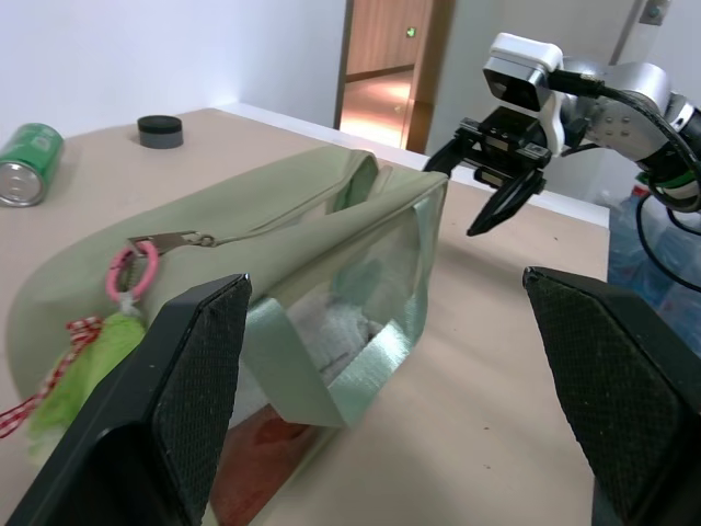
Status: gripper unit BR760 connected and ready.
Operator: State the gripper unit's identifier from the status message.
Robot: The gripper unit's identifier is BR760.
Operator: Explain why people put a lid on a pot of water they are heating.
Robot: A lid traps heat and steam, so the water comes to a boil faster.
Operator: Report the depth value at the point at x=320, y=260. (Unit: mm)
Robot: 197 mm
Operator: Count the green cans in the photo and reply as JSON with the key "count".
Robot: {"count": 1}
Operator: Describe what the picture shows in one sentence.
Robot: A pale green zippered bag with clear panels and a fluffy charm sits on a beige table between black gripper fingers, with another robot arm behind it.
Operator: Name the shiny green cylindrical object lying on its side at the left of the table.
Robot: A drink can
